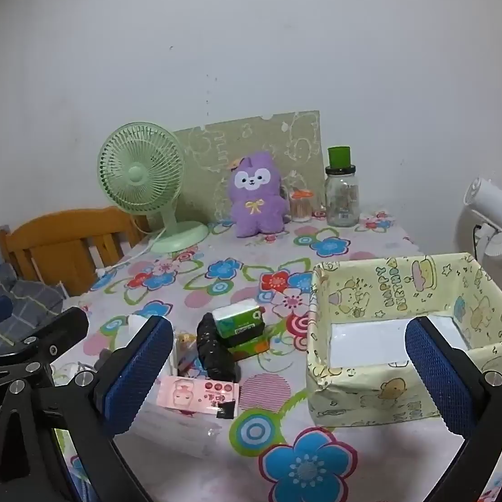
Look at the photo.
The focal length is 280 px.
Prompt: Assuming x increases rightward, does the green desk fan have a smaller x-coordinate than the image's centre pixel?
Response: Yes.

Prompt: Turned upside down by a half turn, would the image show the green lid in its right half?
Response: No.

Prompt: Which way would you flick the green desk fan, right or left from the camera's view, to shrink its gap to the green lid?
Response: Right.

